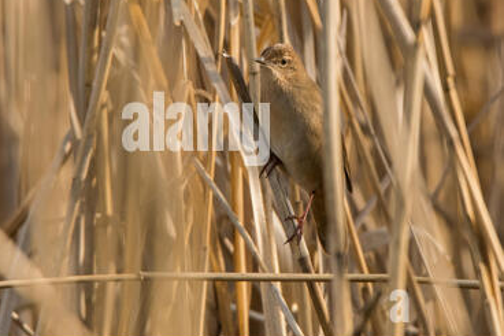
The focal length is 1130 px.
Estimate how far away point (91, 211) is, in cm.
61.6
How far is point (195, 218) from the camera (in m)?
0.595
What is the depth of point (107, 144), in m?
0.592
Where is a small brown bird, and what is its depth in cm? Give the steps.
Position in the image: (297, 126)
Edge pixels: (275, 44), (328, 247)
Span in the image = sqrt((328 - 275)^2 + (247 - 44)^2) = 210 px
True span: about 12.5 cm
Distance = focal length * true span / span in the image = 1130 * 12.5 / 210 = 67.3 cm
